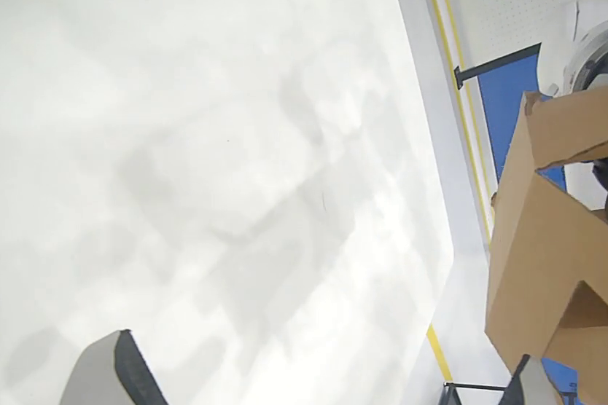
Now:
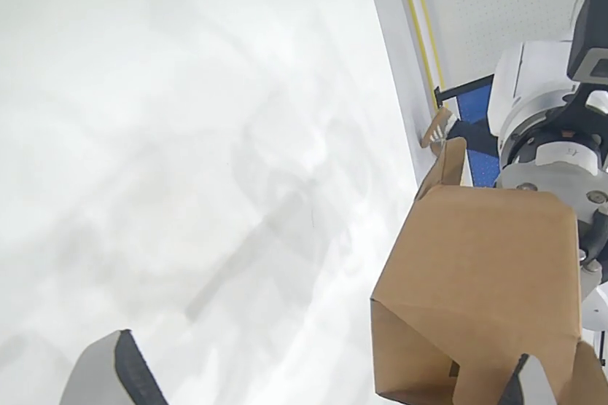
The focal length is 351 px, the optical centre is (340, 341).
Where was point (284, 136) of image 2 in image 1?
[305, 112]
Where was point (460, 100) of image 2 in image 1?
[481, 79]
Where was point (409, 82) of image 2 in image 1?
[428, 62]
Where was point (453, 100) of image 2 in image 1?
[474, 80]
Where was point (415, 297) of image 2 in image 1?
moved
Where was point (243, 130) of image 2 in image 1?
[261, 103]
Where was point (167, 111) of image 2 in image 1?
[179, 80]
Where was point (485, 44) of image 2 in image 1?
[508, 24]
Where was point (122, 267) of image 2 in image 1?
[132, 251]
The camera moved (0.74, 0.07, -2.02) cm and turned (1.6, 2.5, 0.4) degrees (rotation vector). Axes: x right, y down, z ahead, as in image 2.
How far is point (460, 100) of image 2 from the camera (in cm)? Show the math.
Match in image 1: (481, 79)
Lens distortion: too large to triangulate
Estimated depth ≈ 254.4 cm
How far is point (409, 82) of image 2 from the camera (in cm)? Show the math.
Match in image 1: (428, 62)
Lens distortion: too large to triangulate
Estimated depth ≈ 217.4 cm
